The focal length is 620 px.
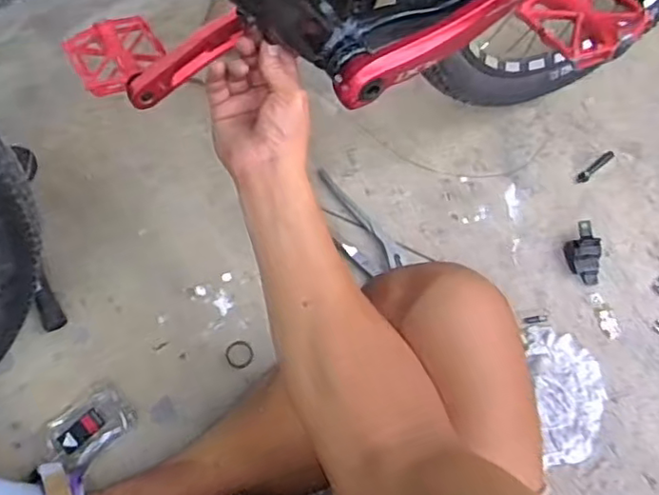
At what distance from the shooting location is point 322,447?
47.7 centimetres

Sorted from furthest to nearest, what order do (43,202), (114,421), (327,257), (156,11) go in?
(156,11) → (43,202) → (114,421) → (327,257)

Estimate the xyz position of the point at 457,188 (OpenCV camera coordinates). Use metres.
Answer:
(0.183, -0.085, 0.878)

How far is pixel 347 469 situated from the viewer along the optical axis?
18.18 inches

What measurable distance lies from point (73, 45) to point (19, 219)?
0.24m

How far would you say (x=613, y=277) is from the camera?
847 mm

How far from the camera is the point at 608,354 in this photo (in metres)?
0.81

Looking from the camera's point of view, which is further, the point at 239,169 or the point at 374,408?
the point at 239,169

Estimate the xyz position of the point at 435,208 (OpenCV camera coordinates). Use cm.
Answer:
(14.8, -5.4, 86.5)

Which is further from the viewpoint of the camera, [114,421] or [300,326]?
[114,421]

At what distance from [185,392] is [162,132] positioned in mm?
366

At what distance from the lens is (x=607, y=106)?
3.148 feet

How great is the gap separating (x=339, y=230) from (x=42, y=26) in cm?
56.5

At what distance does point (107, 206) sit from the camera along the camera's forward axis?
87.5 centimetres

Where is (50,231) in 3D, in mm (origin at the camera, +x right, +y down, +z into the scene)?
(-383, -22, 856)

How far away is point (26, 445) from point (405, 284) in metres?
0.50

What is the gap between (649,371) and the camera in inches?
31.72

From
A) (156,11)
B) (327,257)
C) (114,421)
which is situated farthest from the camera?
(156,11)

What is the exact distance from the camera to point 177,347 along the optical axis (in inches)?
30.58

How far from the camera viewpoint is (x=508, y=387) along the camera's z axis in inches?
20.55

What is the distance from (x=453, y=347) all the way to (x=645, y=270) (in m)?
0.48

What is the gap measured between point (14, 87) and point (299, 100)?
0.54 m

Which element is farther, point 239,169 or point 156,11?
point 156,11
